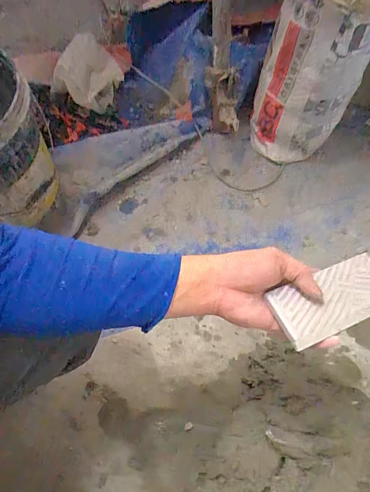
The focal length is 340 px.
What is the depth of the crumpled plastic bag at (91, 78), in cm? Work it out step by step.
Edge pixels: (103, 46), (75, 103)
Actual size ≈ 17.5 cm
Size in pixels = sqrt((103 - 75)^2 + (103 - 46)^2) = 64 px
Distance from the camera = focal length * actual size / size in pixels = 340 * 17.5 / 64 = 93.0 cm
